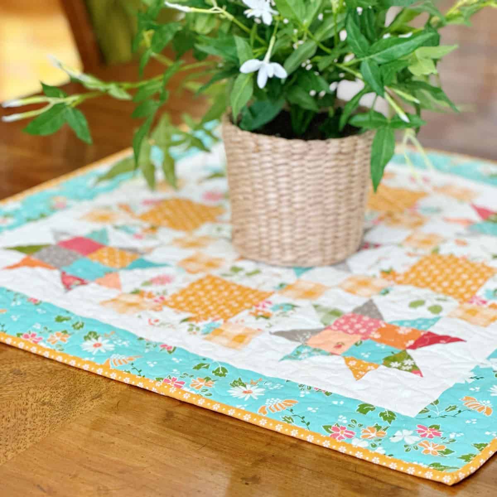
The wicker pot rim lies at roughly 4ft from the camera.
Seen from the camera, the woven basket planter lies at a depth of 4ft.
